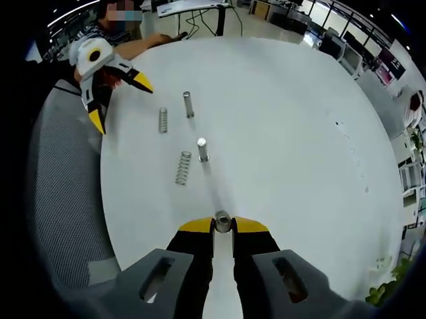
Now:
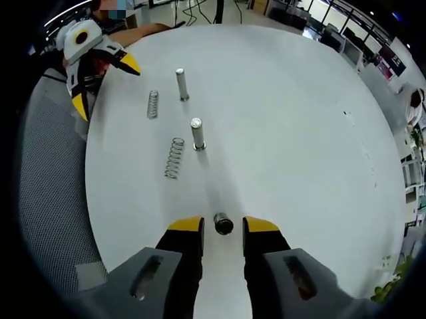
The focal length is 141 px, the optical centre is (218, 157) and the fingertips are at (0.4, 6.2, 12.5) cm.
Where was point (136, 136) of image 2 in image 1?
[149, 148]
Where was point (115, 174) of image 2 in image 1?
[130, 181]
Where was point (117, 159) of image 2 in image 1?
[132, 168]
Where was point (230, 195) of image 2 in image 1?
[230, 199]
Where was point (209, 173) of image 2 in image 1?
[212, 180]
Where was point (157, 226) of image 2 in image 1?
[167, 228]
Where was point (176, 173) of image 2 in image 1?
[185, 180]
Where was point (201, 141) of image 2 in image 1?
[205, 155]
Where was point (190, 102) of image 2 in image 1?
[195, 119]
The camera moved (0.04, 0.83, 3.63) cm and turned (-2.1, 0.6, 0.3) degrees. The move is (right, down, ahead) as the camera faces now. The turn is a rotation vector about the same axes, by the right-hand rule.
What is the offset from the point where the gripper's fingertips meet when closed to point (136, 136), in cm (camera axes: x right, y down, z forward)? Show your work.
Same point in image 1: (149, 148)
Lens distortion: too large to triangulate
Depth ≈ 18.8 cm
Right of the camera ≈ -12.4 cm
Down from the camera ≈ -3.2 cm
Offset = (right, down, depth) - fingertips = (-12.4, -3.2, 18.8) - (0.4, 6.2, 12.5) = (-12.8, -9.4, 6.3) cm
Would closing now pinch that exact spot? no
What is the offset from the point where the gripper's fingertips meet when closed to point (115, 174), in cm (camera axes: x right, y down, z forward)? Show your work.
Same point in image 1: (130, 181)
Lens distortion: too large to triangulate
Depth ≈ 16.7 cm
Right of the camera ≈ -15.2 cm
Down from the camera ≈ 2.5 cm
Offset = (right, down, depth) - fingertips = (-15.2, 2.5, 16.7) - (0.4, 6.2, 12.5) = (-15.6, -3.7, 4.2) cm
Would closing now pinch that exact spot? no
